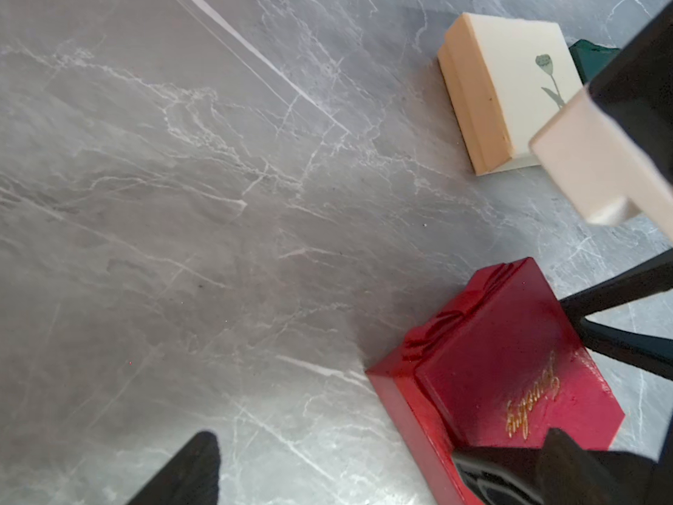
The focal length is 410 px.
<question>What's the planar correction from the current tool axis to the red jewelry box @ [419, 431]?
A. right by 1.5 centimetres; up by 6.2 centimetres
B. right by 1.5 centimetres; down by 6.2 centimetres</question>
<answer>B</answer>
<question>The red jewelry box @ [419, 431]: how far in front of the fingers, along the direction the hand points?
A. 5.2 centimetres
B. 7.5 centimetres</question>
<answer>A</answer>
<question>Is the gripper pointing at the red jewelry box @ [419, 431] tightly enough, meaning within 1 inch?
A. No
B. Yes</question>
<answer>A</answer>
